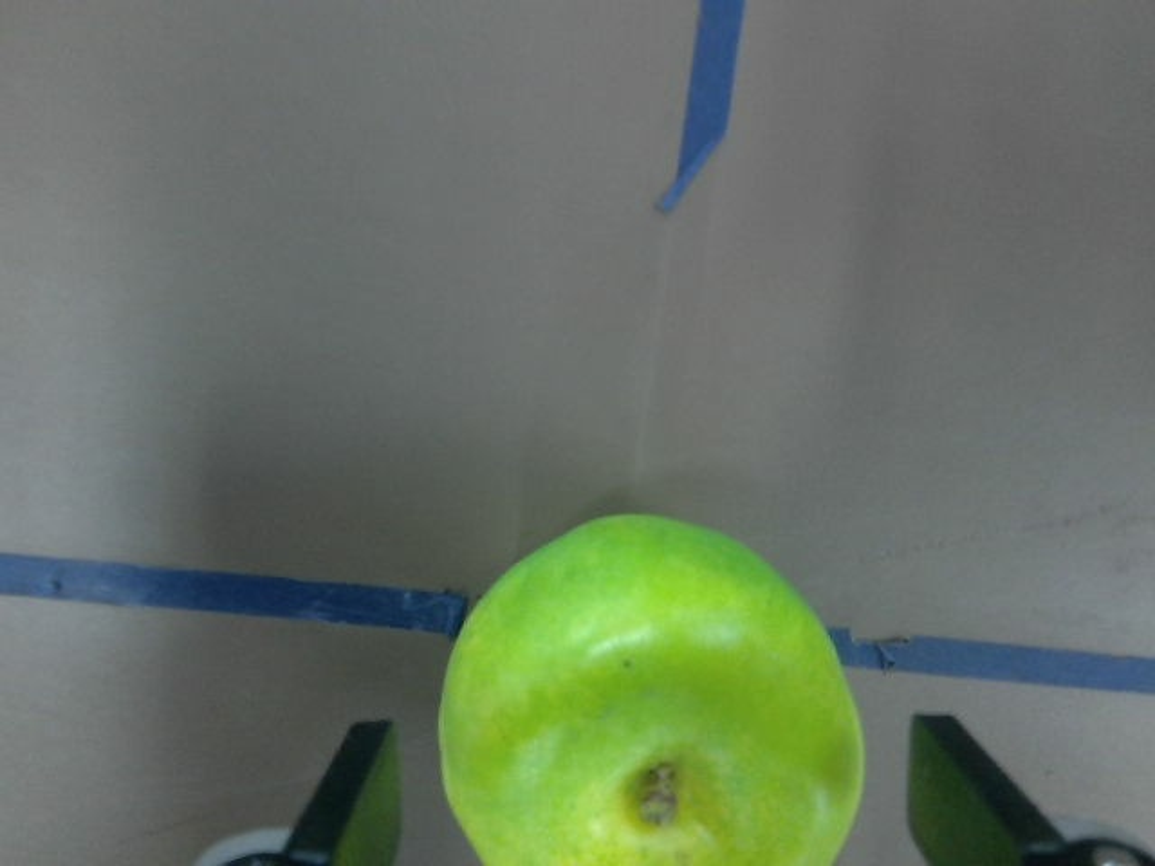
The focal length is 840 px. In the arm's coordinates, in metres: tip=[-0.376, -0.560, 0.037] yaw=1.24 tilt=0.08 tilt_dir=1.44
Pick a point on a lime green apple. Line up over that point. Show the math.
Lime green apple: at (646, 704)
Where the gripper would land: (647, 736)
Gap right in the image ≈ -0.002 m
Gap up in the image ≈ 0.013 m
Image right, in the arm's axes = (cos(yaw), sin(yaw)) = (cos(1.24), sin(1.24)) = (0.325, 0.946)
Image up, in the arm's axes = (-sin(yaw), cos(yaw)) = (-0.946, 0.325)
Move = gap right × image right + gap up × image up = -0.002 × (0.325, 0.946) + 0.013 × (-0.946, 0.325) = (-0.013, 0.002) m
Target = tip + move = (-0.376, -0.560) + (-0.013, 0.002) = (-0.389, -0.558) m
Distance to move = √((-0.013)² + 0.002²) = 0.013 m
Lined up before moving (within 0.02 m)? 0.013 < 0.02, so yes
